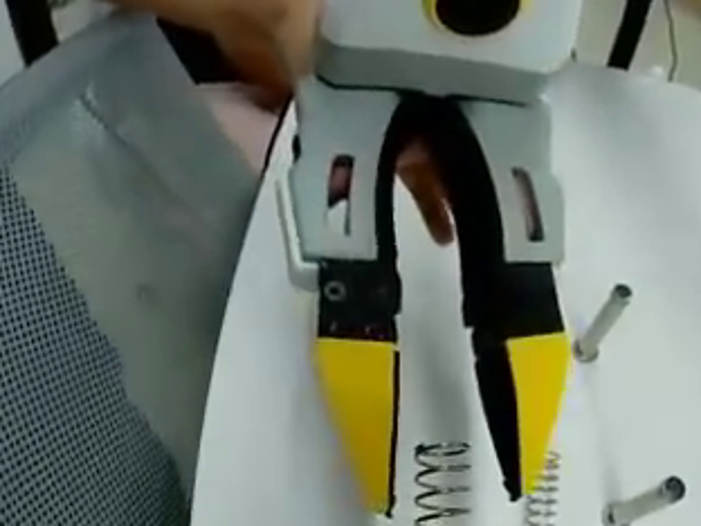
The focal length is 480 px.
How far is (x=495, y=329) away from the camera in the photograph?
0.132 m

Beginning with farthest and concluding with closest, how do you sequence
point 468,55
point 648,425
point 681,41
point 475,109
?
point 681,41 → point 648,425 → point 475,109 → point 468,55

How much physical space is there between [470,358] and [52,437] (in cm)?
22.2

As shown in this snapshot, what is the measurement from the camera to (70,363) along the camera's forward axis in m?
0.205

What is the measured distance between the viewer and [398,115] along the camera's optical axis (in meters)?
0.152

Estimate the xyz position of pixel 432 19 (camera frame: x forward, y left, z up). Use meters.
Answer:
(0.114, -0.019, 0.066)

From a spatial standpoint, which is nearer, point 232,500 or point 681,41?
point 232,500

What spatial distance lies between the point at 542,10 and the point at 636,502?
0.195 m

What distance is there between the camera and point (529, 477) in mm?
122

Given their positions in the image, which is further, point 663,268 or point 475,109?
point 663,268

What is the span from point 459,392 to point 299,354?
0.090 m

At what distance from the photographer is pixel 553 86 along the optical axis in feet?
1.529

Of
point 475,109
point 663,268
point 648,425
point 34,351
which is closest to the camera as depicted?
point 475,109

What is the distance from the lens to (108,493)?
0.648 ft

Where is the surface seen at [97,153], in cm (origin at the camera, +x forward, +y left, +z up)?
(24.0, 14.5, 6.6)

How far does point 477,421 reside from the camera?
227 mm

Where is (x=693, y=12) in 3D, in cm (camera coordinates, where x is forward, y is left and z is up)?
(330.5, -311.4, 267.4)

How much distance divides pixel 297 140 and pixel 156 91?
193 mm

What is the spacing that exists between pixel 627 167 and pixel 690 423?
0.246m

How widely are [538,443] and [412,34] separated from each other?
0.123 m

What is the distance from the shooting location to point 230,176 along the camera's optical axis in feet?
1.126

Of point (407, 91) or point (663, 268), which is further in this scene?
point (663, 268)

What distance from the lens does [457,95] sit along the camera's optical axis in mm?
147
